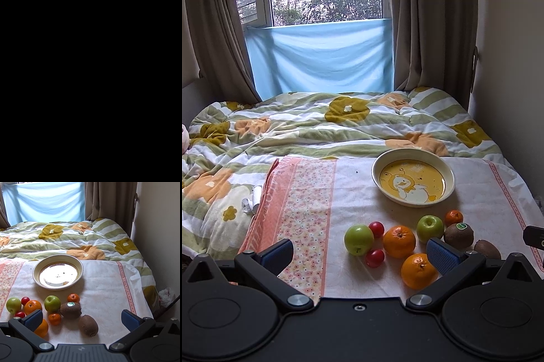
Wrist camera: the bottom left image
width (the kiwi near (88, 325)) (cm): 4.9
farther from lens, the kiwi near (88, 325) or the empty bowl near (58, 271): empty bowl
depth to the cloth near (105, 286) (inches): 17.9
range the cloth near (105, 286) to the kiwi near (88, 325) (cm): 18.9
